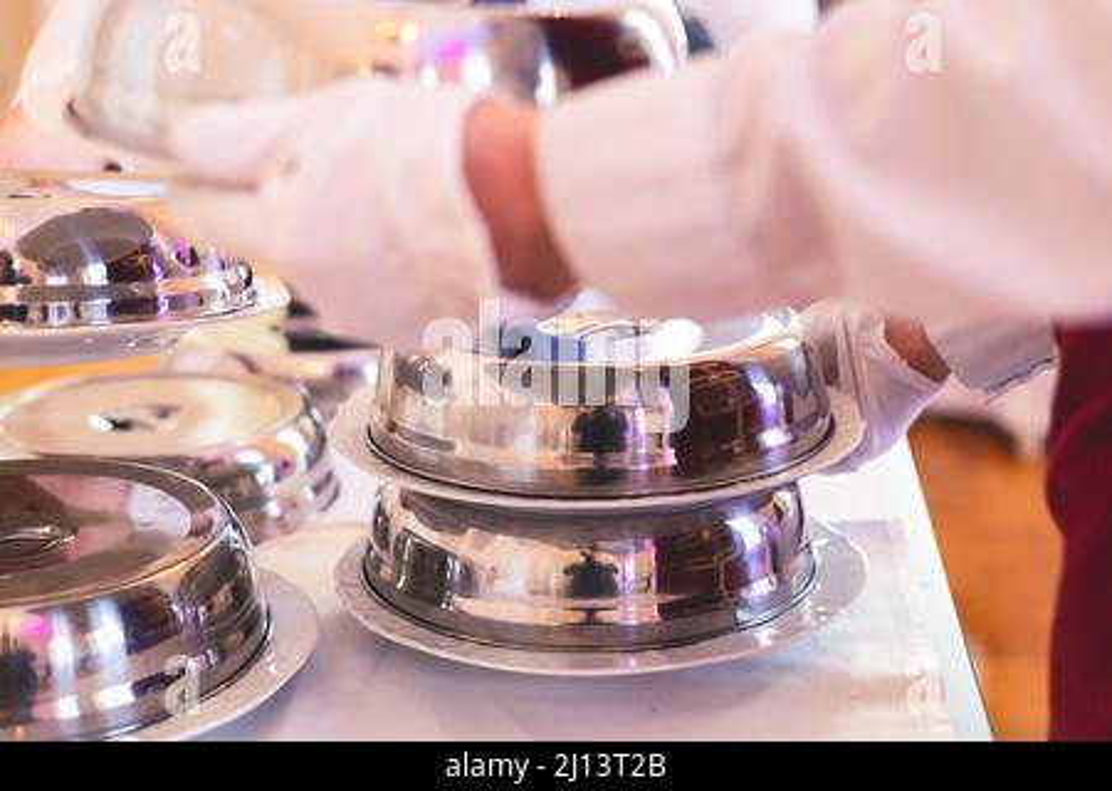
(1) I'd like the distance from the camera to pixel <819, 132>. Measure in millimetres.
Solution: 920 millimetres
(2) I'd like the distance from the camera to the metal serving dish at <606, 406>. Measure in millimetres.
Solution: 1200 millimetres
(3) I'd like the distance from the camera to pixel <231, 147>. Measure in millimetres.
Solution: 945 millimetres
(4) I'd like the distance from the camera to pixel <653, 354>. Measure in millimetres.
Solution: 1228 millimetres
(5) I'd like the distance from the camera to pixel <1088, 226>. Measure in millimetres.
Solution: 922 millimetres
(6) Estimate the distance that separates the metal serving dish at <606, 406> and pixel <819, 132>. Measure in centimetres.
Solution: 31.2 centimetres
